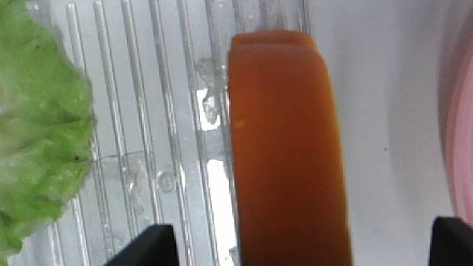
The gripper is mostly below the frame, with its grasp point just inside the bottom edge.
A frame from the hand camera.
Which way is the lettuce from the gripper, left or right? Left
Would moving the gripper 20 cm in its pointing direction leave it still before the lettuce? No
